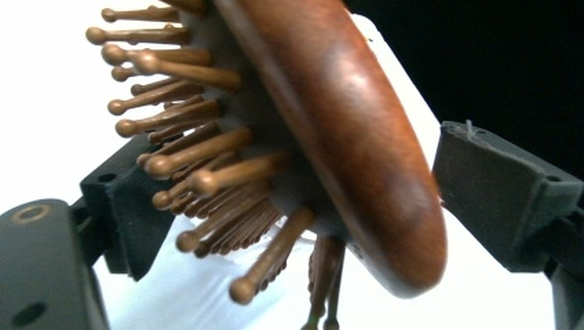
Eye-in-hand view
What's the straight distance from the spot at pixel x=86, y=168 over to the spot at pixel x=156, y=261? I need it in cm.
Around 7 cm, point to point.
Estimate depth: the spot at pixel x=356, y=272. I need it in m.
It's 0.26 m away.
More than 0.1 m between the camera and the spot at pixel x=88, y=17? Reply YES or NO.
YES
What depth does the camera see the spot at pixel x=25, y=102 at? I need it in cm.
Roughly 18 cm.
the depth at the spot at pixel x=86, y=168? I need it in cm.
18 cm, roughly.
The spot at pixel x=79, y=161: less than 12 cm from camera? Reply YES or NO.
NO
